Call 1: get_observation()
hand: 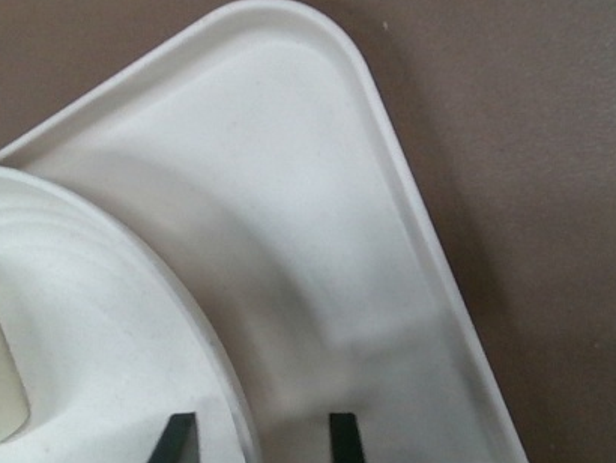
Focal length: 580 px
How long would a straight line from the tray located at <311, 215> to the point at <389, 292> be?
3.0 centimetres.
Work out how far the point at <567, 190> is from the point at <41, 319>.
17.0 centimetres.
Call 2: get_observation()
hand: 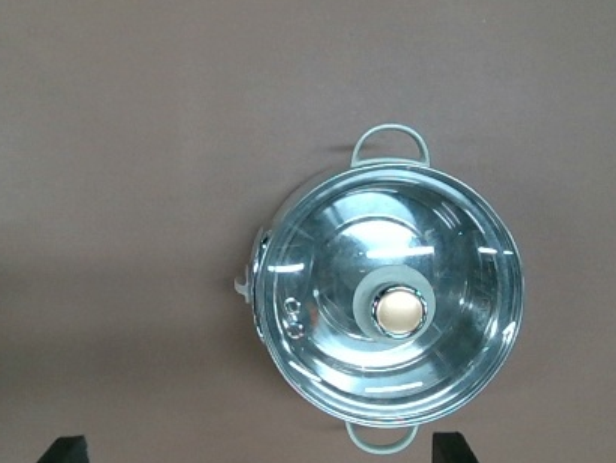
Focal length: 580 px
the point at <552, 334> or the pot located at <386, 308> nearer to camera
The pot located at <386, 308>.
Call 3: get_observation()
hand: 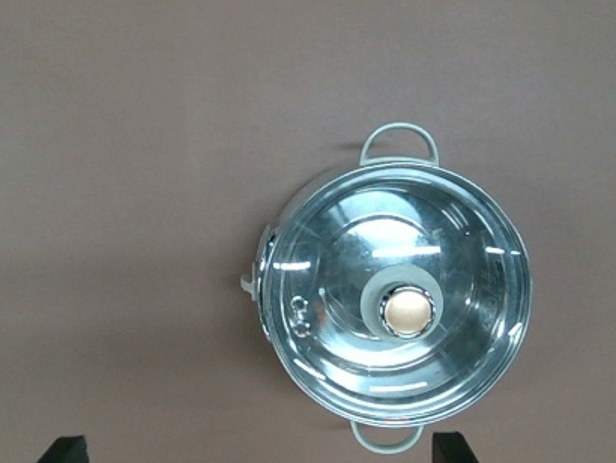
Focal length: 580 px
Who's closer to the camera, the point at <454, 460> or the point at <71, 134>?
The point at <454, 460>.
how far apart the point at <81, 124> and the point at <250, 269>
24.5 centimetres.
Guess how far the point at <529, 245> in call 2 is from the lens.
65.8 centimetres.
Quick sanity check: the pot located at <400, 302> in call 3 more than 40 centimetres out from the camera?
Yep.
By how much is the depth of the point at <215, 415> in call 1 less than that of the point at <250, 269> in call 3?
47.7 centimetres.
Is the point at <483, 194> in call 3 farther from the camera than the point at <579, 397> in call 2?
Nope.
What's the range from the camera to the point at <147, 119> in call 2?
63.8 centimetres.
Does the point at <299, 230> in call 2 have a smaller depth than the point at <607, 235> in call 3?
Yep.
